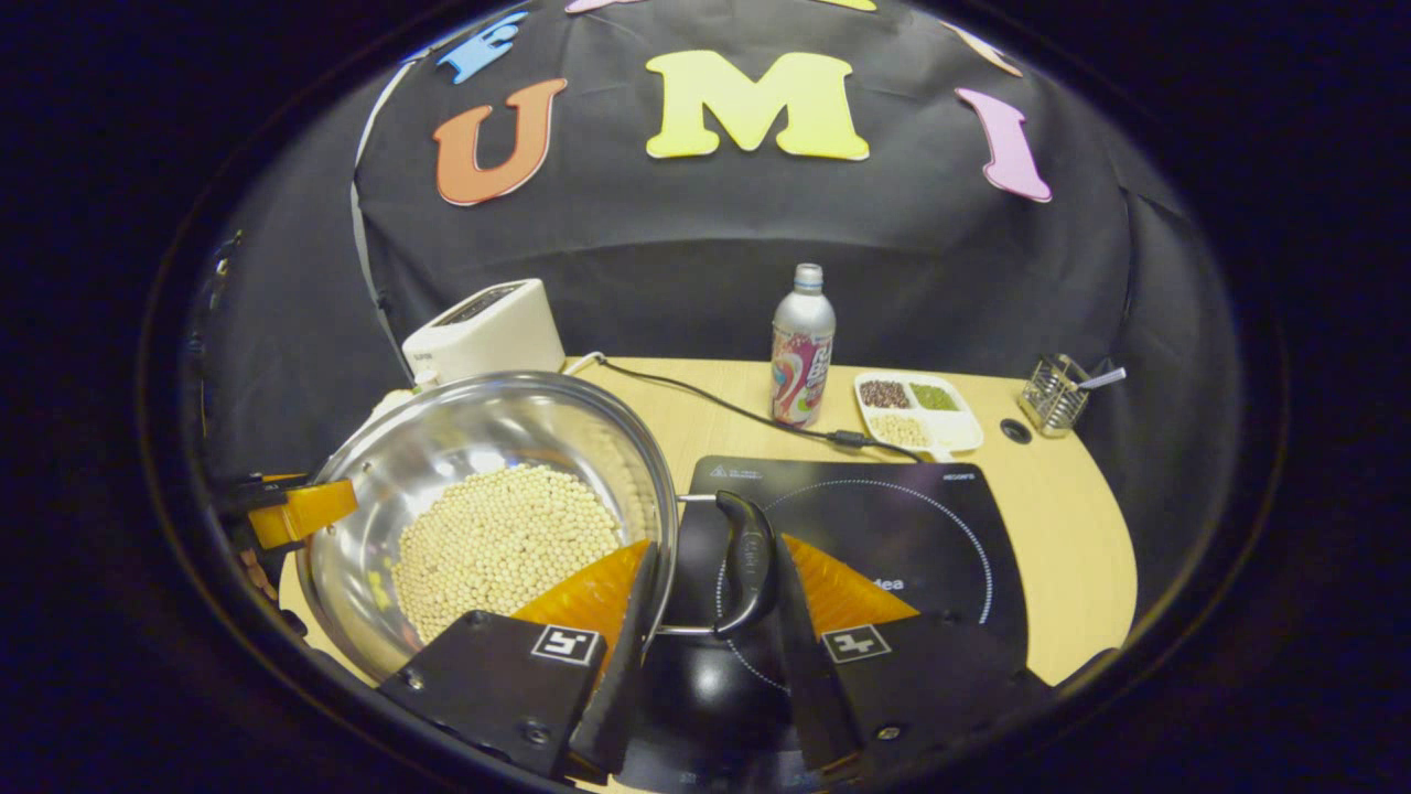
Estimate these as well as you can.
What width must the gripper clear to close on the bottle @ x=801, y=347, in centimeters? ~6.5 centimeters.
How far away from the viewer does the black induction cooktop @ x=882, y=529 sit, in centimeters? ~22.5 centimeters.
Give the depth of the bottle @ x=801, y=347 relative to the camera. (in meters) ~0.344 meters.
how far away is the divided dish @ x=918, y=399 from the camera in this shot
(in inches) ~16.4 inches.
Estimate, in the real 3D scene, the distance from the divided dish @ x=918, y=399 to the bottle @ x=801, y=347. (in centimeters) ~20.9 centimeters.
